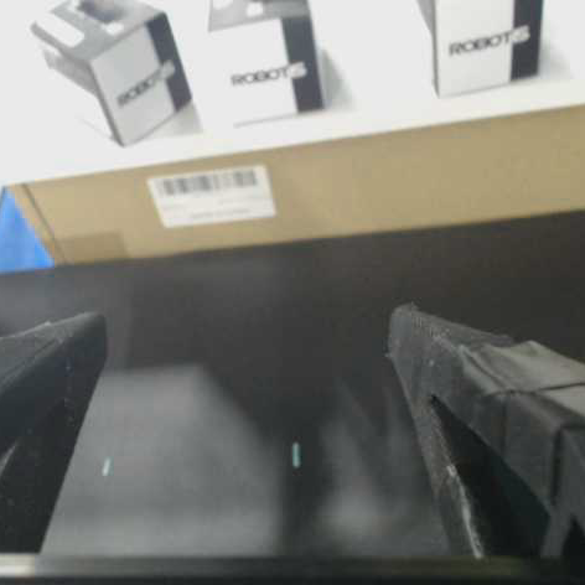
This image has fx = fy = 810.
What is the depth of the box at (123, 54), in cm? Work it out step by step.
Physical size ≈ 5.2 cm
Edges: (80, 86), (167, 23)
Apparent size = √((167 - 80)² + (86 - 23)²) = 107 px
Distance from the camera = focal length · physical size / apparent size = 810 · 5.2 / 107 = 39.4 cm
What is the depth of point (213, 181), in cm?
45.7
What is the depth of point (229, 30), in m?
0.362
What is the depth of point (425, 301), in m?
0.442
